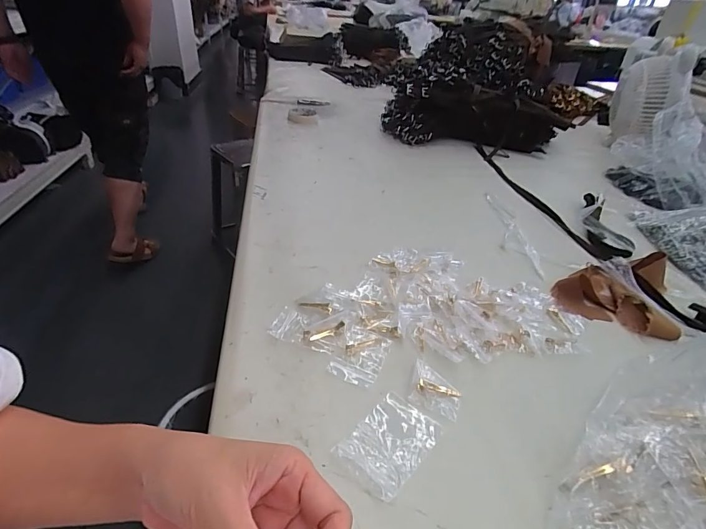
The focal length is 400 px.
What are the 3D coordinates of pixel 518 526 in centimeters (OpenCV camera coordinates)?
(12.5, 19.8, 30.1)

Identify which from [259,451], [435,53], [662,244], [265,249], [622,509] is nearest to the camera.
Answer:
[259,451]

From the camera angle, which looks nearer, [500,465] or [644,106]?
[500,465]

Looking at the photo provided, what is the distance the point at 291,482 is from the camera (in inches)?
8.85

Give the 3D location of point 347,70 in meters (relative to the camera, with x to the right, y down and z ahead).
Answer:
(-0.025, -0.828, 1.706)

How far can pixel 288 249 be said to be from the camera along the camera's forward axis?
0.58 m

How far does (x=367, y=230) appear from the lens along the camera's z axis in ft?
2.18

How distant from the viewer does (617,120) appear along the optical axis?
1123 millimetres

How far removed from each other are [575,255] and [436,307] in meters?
0.30

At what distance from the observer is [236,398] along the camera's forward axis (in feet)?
1.21

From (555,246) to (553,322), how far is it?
0.21 metres

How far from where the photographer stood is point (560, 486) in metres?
0.33

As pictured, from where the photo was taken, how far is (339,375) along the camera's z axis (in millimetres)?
398

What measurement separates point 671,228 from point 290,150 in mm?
782

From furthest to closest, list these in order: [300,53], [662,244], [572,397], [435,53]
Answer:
[300,53], [435,53], [662,244], [572,397]

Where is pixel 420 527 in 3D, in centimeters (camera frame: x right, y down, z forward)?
(5.0, 19.4, 29.4)

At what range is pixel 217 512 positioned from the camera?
7.73 inches

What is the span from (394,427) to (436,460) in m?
0.04

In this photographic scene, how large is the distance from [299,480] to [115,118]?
1.82 meters

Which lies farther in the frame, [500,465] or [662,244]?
[662,244]

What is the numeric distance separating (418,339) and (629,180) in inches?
29.76

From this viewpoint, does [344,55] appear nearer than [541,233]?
No

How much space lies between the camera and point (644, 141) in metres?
0.93
